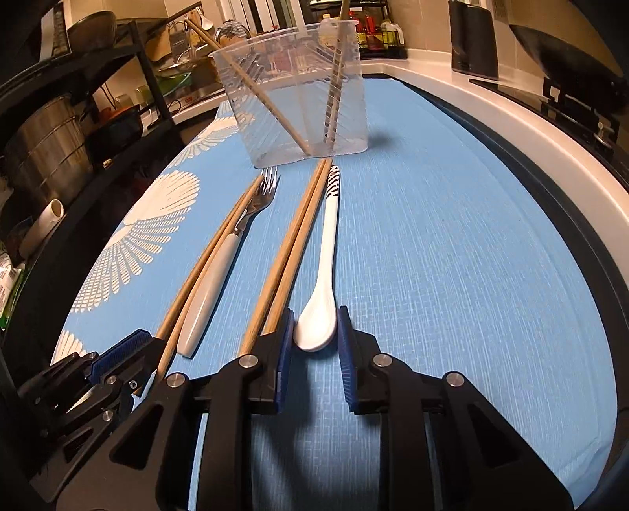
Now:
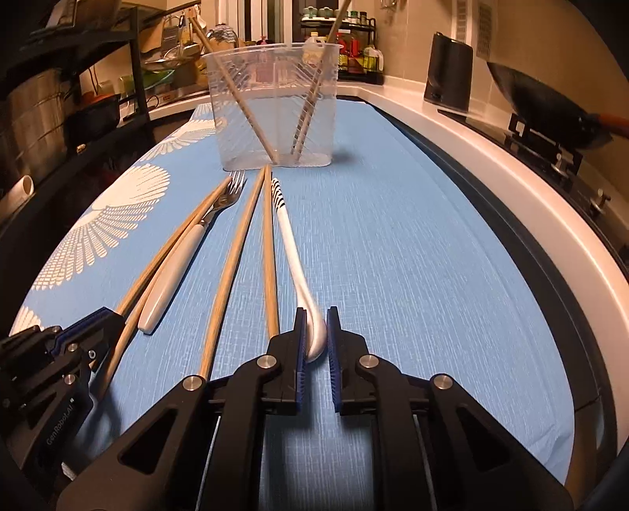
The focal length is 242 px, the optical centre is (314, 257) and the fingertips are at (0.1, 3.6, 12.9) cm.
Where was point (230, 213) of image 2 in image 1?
[266, 216]
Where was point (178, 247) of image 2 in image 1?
[212, 260]
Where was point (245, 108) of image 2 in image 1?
[266, 101]
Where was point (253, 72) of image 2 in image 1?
[269, 62]
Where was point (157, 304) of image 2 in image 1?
[194, 326]
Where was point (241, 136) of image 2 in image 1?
[267, 130]
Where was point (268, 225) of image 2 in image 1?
[308, 227]
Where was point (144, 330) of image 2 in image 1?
[183, 354]
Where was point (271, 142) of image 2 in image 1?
[301, 133]
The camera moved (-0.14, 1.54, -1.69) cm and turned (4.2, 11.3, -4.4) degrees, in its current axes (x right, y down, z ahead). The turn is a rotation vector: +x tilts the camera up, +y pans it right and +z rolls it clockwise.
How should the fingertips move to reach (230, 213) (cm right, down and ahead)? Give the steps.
Match in image 1: (266, 216)
Lens distortion: too large to triangulate
Depth by eye ≈ 21.0 cm
Right of the camera ≈ -7.7 cm
Down from the camera ≈ -4.1 cm
Offset = (right, down, depth) - fingertips = (-7.7, -4.1, 21.0) - (0.1, 3.6, 12.9) = (-7.8, -7.7, 8.1) cm
Between the fingers? no
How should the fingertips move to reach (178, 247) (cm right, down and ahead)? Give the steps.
Match in image 1: (212, 260)
Lens distortion: too large to triangulate
Depth by eye ≈ 16.3 cm
Right of the camera ≈ -10.3 cm
Down from the camera ≈ -0.8 cm
Offset = (right, down, depth) - fingertips = (-10.3, -0.8, 16.3) - (0.1, 3.6, 12.9) = (-10.4, -4.4, 3.4) cm
Between the fingers? no
